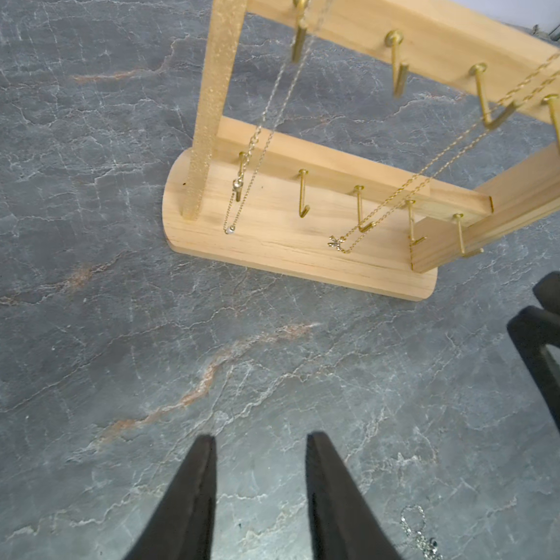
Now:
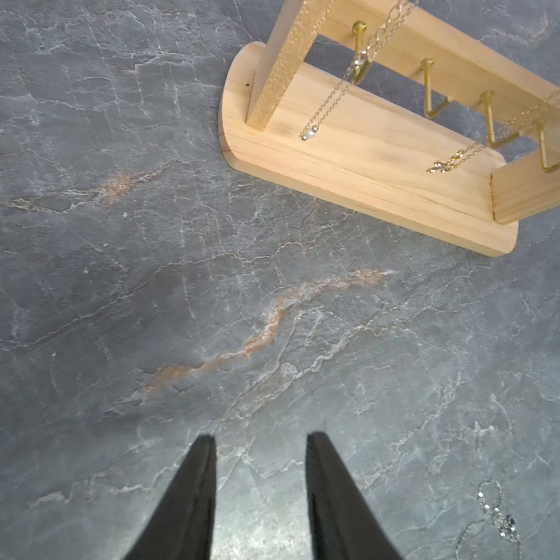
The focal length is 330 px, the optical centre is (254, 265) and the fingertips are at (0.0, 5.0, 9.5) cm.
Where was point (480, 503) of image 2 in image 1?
[402, 528]
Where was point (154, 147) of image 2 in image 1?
[109, 242]
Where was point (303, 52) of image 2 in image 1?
[204, 176]
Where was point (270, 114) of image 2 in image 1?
[198, 209]
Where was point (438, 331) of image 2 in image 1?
[362, 373]
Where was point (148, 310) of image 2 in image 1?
[102, 376]
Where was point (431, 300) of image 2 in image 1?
[355, 345]
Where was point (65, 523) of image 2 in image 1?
[33, 551]
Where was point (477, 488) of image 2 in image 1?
[400, 514]
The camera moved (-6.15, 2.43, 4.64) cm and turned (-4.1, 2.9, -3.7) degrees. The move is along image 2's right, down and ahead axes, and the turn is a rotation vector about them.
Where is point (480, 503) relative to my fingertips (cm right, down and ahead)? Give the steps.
Same point in image 1: (402, 528)
Lens distortion: small
With the camera's turn undone = (402, 528) rotated by (4.1, -2.9, 3.7) degrees = (360, 495)
Parallax in x = 360 - 480 = -120 px
Pixels from centre = 360 - 254 = 106 px
Depth = (focal length * move right - pixels from centre * move ahead) / parallax = (330 * (-6.15) - 106 * 4.64) / (-120) = (-2029.5 - 491.84) / (-120) = -2521.34 / (-120) = 21.0 cm
Right of the camera ~ 14.4 cm
Down from the camera ~ 14.2 cm
From the fingertips = (right, down, depth) - fingertips = (14.4, 14.2, 21.0) - (0.0, 5.0, 9.5) = (14.4, 9.2, 11.5) cm
Between the fingers? no
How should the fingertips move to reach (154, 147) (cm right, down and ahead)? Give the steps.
Same point in image 1: (109, 242)
Lens distortion: small
With the camera's turn undone = (109, 242) rotated by (4.1, -2.9, 3.7) degrees = (90, 207)
Parallax in x = 90 - 154 = -64 px
Pixels from centre = 90 - 254 = -164 px
Depth = (focal length * move right - pixels from centre * move ahead) / parallax = (330 * (-6.15) - (-164) * 4.64) / (-64) = (-2029.5 - (-760.96)) / (-64) = -1268.54 / (-64) = 19.8 cm
Right of the camera ~ -6.0 cm
Down from the camera ~ -6.7 cm
From the fingertips = (right, down, depth) - fingertips = (-6.0, -6.7, 19.8) - (0.0, 5.0, 9.5) = (-6.0, -11.7, 10.3) cm
Between the fingers? no
